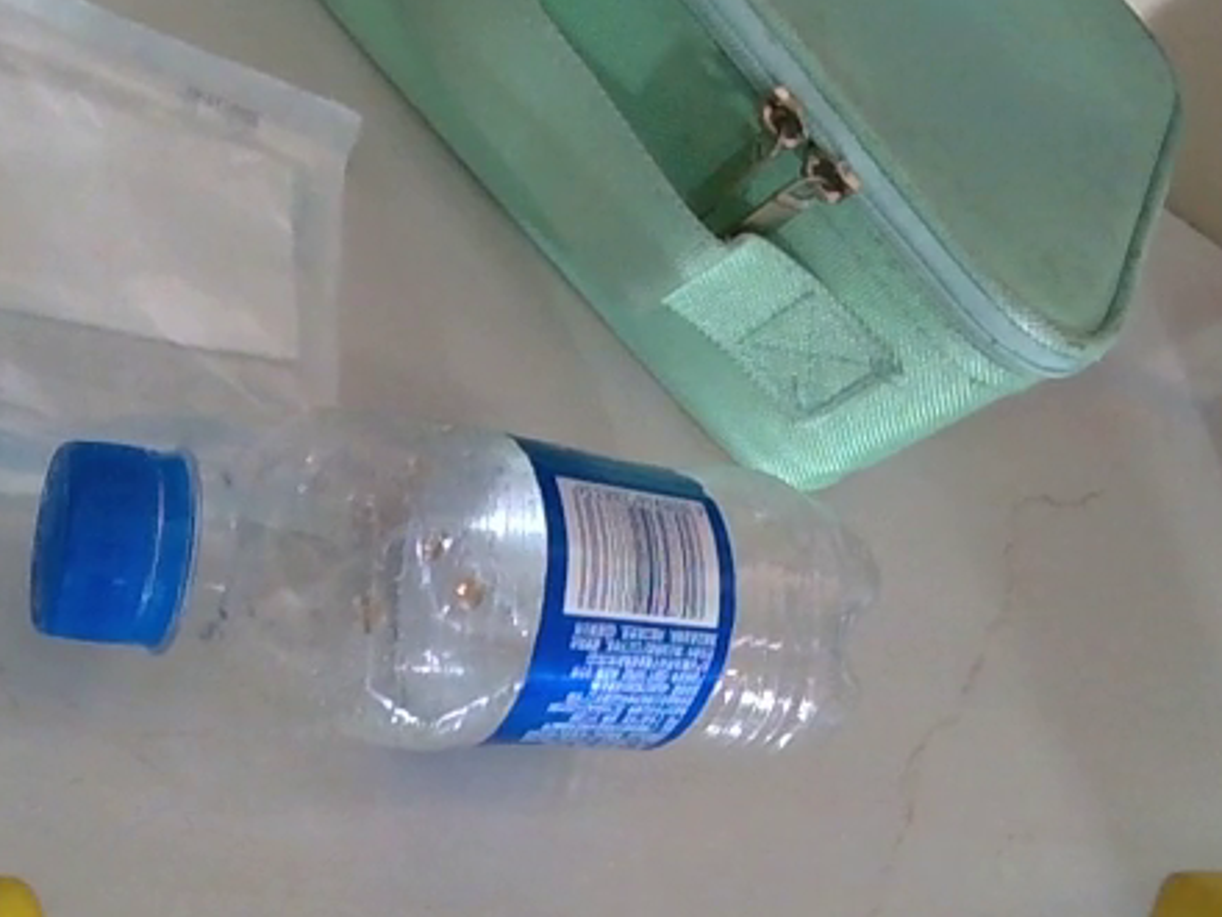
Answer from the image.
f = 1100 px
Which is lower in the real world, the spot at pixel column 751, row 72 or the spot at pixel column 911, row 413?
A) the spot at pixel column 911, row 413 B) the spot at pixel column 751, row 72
A
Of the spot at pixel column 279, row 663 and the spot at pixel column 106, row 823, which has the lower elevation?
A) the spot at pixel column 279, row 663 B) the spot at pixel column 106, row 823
B
